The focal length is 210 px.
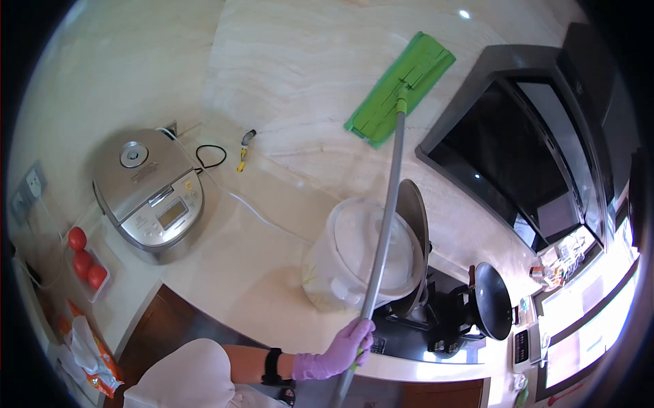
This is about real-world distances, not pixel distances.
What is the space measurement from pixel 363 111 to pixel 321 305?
561 mm

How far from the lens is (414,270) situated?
1.517 feet

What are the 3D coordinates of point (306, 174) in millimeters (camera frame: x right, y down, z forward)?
(-79, -103, 815)

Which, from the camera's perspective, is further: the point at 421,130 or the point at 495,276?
the point at 495,276

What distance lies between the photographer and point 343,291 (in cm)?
41.4

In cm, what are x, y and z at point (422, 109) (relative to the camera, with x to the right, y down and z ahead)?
(29.2, -27.6, 54.5)

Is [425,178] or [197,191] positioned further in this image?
[425,178]

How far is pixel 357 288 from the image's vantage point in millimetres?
405

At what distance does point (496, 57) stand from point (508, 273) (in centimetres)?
119.9

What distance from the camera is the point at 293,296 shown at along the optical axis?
0.55 meters

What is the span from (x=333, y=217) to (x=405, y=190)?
0.23 m

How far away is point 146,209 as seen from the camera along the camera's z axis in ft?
1.03

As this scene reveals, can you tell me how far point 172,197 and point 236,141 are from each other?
0.48 meters

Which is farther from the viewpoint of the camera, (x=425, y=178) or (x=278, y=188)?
(x=278, y=188)

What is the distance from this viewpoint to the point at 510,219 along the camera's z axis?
4.481ft

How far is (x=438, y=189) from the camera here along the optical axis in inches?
27.27

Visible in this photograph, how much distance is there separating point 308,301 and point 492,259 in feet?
3.17

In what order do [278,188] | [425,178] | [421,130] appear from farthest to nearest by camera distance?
[278,188], [425,178], [421,130]

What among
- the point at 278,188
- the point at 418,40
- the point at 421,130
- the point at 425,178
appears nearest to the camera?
the point at 418,40

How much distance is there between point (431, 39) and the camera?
0.39 m

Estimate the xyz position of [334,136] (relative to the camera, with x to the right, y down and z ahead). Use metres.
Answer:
(0.027, -0.219, 0.687)

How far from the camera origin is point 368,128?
1.983 ft

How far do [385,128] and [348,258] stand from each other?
0.40 meters
